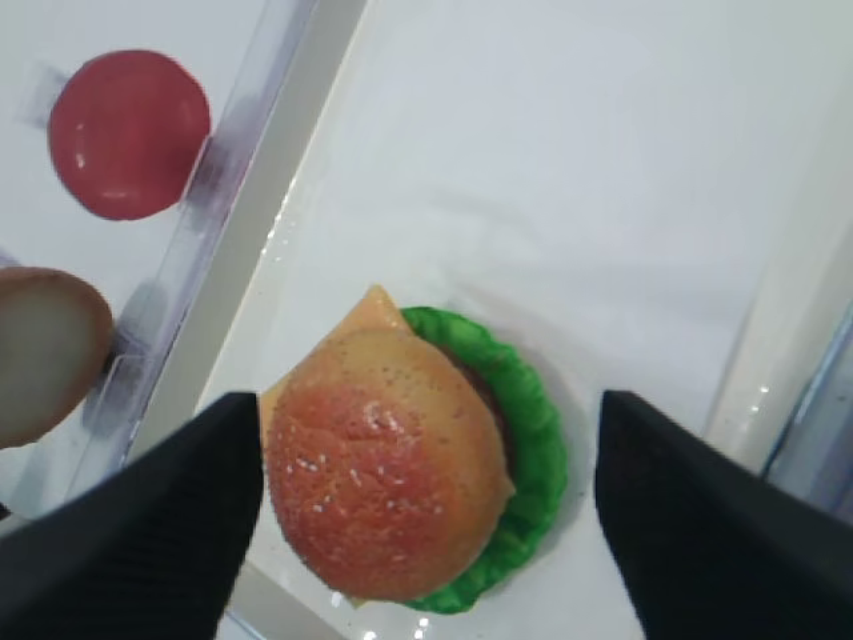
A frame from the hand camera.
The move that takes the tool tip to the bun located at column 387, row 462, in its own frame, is one centimetre left, five centimetres down and six centimetres forward.
